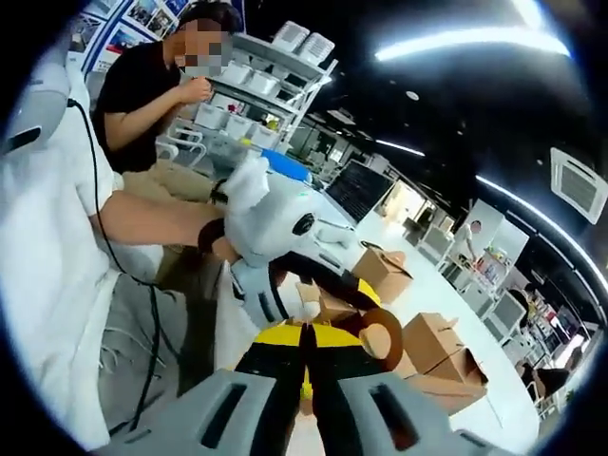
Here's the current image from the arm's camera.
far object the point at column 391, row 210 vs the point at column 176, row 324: The point at column 391, row 210.
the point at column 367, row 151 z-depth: 532.6 centimeters.
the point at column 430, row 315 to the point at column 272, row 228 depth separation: 13.1 centimeters.
